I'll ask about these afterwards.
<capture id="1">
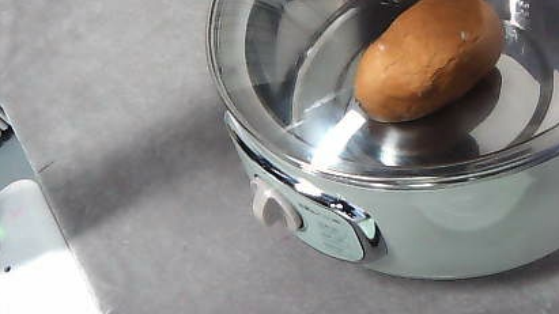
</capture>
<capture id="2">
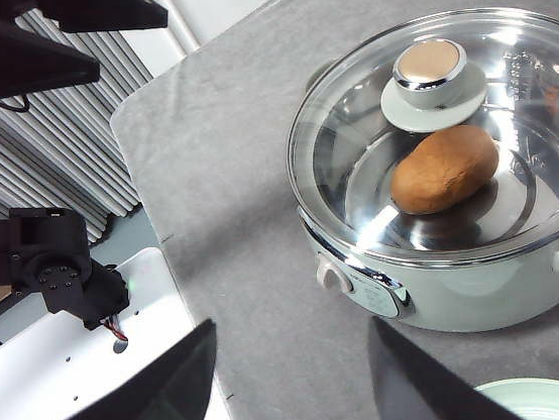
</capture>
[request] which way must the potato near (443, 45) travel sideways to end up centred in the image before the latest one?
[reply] left
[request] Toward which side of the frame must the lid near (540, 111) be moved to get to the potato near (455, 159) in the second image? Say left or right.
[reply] left
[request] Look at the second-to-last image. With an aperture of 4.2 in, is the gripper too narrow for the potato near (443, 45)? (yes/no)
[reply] no
